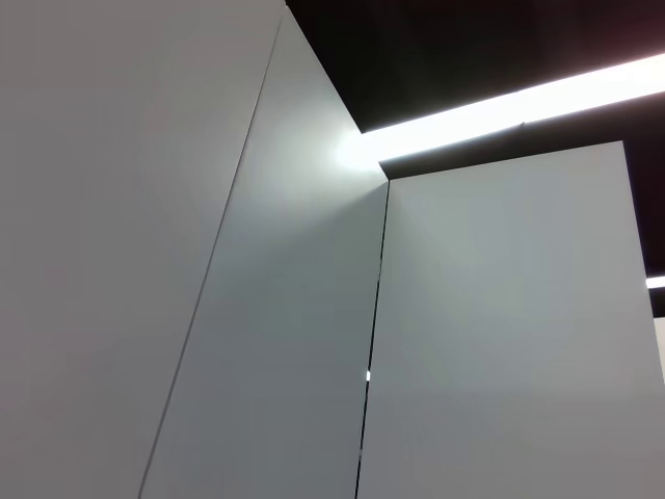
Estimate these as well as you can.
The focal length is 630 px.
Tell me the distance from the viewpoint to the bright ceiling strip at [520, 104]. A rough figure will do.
298 cm

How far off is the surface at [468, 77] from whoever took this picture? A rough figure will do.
285 cm

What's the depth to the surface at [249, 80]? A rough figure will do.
83 cm

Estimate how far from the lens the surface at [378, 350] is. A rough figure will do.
110 cm

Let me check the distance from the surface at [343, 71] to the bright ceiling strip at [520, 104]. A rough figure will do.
84 cm

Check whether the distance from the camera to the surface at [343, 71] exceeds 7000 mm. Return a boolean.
False

